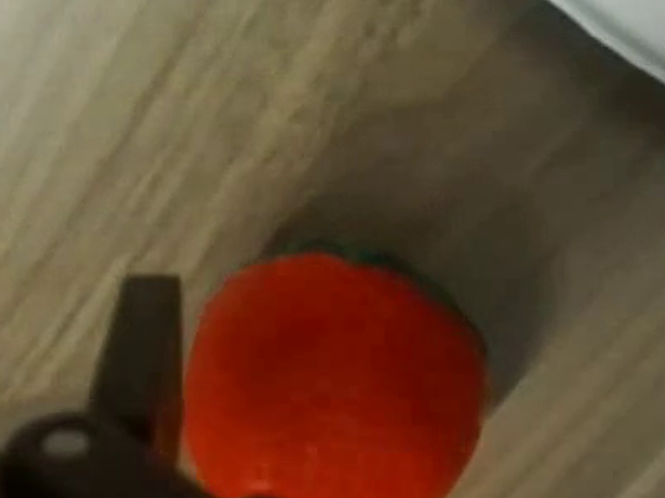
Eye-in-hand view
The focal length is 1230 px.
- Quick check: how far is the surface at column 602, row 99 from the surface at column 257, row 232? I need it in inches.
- 2.3 in.
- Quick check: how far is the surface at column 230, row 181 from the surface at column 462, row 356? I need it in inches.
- 1.9 in.
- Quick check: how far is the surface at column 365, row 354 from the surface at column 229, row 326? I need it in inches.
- 0.8 in.
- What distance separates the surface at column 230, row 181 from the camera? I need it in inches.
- 7.7 in.
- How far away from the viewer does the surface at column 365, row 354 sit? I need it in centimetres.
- 16.8 cm.
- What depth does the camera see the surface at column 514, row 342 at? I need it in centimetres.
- 20.6 cm.
